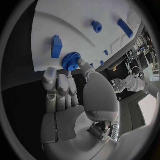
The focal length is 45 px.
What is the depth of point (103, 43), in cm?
10.8
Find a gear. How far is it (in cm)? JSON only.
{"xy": [70, 61], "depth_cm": 12.0}
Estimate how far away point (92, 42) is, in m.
0.090
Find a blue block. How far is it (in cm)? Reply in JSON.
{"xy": [56, 46], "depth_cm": 4.9}
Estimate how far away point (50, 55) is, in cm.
8.0
